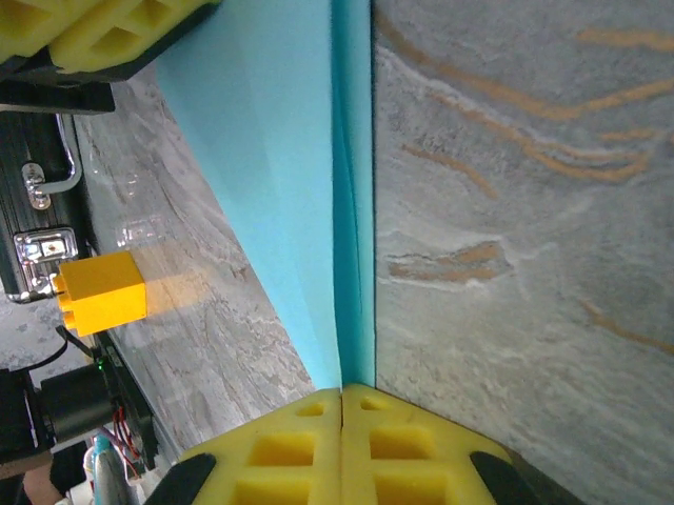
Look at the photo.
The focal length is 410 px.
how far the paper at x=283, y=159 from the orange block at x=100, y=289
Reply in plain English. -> The paper at x=283, y=159 and the orange block at x=100, y=289 are 190 millimeters apart.
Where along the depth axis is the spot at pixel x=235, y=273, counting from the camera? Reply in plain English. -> The z-distance from the camera to the spot at pixel x=235, y=273 is 135 millimeters.
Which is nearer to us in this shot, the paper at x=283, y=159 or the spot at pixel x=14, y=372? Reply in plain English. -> Comparing the paper at x=283, y=159 with the spot at pixel x=14, y=372, the nearer to the camera is the paper at x=283, y=159.
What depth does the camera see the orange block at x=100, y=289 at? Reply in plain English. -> The camera sees the orange block at x=100, y=289 at a depth of 232 millimeters.
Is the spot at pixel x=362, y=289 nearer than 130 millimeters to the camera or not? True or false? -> true
